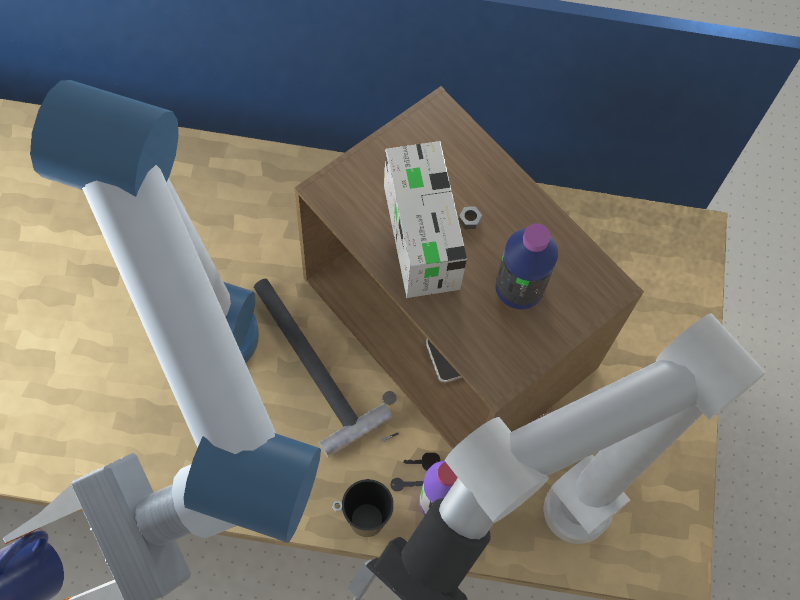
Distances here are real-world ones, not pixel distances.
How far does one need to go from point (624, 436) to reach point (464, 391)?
21.73 inches

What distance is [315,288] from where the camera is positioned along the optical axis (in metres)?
1.684

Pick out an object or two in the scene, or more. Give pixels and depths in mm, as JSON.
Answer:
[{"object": "box", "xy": [424, 219], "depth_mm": 1319}, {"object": "key", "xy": [425, 460], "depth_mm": 1588}]

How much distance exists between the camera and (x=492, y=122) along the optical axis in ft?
5.974

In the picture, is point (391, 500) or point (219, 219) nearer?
point (391, 500)

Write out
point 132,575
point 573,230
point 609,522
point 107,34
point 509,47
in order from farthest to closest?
point 107,34
point 509,47
point 609,522
point 573,230
point 132,575

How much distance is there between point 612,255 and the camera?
1.734m

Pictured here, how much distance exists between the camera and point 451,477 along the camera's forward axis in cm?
141.1

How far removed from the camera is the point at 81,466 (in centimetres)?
156.9

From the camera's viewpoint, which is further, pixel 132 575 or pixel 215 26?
pixel 215 26

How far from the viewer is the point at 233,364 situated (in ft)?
3.322

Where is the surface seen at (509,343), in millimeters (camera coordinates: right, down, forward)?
(135, 54, 1361)

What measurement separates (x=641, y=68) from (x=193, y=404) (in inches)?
36.93

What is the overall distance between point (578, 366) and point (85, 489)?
27.68 inches

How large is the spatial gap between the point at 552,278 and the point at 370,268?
23.1 centimetres

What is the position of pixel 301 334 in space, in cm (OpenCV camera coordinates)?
(-14.7, 5.1, 163.8)

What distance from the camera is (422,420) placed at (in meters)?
1.615

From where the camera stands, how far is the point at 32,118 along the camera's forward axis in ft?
5.882
